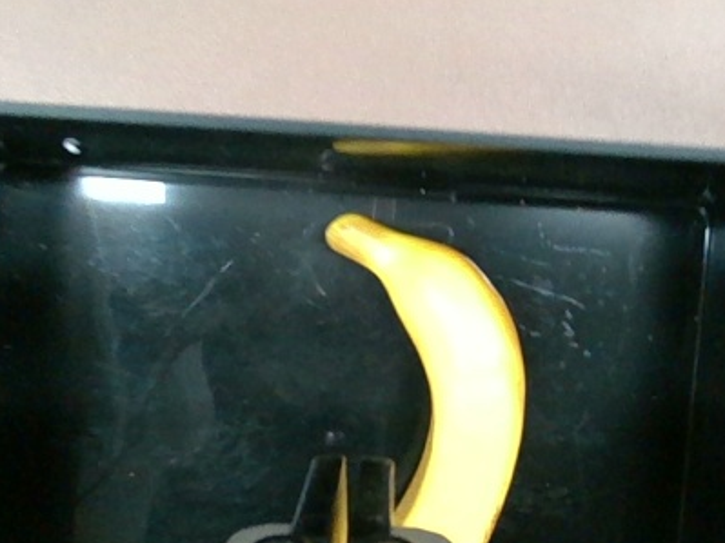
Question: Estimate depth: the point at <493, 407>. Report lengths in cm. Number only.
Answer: 23.8

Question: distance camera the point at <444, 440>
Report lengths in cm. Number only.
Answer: 24.5

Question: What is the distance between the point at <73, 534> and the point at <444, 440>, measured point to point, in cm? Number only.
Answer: 17.2

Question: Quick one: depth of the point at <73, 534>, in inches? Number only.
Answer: 12.1

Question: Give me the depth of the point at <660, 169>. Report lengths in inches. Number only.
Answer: 8.2

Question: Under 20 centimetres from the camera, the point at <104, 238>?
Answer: no

